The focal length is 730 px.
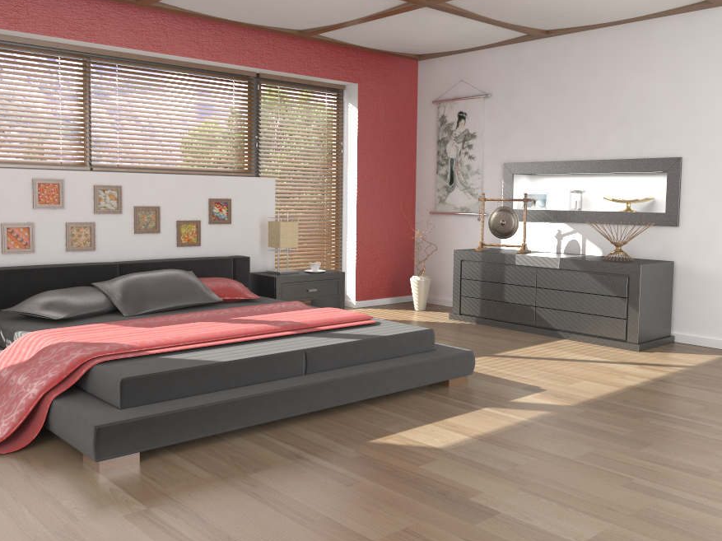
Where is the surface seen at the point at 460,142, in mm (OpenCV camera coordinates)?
(942, -1215, 6881)

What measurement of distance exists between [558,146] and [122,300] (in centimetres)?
374

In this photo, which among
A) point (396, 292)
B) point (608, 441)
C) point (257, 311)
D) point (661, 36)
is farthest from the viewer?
point (396, 292)

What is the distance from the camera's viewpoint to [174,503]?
248 centimetres

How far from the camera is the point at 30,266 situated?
4699 millimetres

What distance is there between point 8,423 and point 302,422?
1242mm

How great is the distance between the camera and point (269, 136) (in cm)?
634

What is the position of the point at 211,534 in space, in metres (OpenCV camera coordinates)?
(-0.46, 0.81, 2.26)

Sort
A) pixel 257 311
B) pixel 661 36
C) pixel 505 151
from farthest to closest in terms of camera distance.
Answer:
1. pixel 505 151
2. pixel 661 36
3. pixel 257 311

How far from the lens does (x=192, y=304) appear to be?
4715 mm

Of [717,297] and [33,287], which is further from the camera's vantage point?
[717,297]

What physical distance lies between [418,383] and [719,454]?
4.74ft

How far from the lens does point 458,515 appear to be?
2.43 m

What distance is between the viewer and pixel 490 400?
3.80 metres

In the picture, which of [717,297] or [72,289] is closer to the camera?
[72,289]

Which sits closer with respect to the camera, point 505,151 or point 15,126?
point 15,126

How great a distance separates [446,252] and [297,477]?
461 centimetres

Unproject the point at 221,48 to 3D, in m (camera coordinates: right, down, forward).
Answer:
(-1.11, -1.77, 5.76)

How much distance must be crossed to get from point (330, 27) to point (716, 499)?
4.34m

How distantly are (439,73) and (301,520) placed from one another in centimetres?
550

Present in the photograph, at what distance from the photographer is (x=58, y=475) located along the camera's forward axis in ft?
8.91

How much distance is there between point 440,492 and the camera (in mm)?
2605

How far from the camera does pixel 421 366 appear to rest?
3.86m
